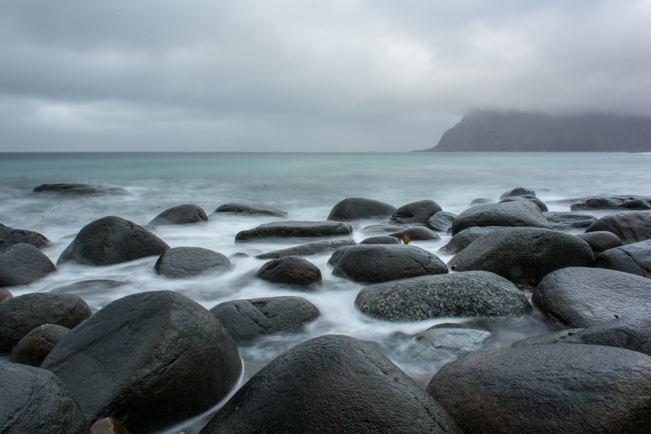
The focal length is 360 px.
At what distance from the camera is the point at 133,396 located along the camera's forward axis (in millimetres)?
1613

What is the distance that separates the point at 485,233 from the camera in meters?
4.39

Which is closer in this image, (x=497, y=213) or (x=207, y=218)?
(x=497, y=213)

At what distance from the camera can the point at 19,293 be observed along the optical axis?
357 cm

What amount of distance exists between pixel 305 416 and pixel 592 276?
2.70 metres

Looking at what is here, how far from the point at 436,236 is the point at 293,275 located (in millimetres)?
3050

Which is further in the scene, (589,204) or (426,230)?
(589,204)

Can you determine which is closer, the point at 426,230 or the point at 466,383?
the point at 466,383

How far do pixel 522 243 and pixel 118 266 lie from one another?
14.9ft

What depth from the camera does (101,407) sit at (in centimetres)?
158

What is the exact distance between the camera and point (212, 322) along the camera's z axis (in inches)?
79.0

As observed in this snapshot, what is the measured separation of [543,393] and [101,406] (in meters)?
1.90

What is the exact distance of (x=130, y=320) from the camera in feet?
6.37

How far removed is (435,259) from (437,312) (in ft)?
3.02

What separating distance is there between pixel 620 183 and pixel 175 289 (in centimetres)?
1822

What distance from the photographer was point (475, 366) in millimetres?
1771

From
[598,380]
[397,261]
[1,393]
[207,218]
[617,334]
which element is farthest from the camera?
[207,218]

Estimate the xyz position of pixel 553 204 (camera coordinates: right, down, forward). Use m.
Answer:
(6.30, -0.35, 9.92)

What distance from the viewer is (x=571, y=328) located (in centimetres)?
232

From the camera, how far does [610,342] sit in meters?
1.92

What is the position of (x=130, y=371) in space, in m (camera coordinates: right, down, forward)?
(-0.90, 0.72, 1.67)

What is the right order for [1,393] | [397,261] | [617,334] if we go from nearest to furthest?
[1,393]
[617,334]
[397,261]

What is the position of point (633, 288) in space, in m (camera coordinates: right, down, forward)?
(2.28, 0.53, 2.67)
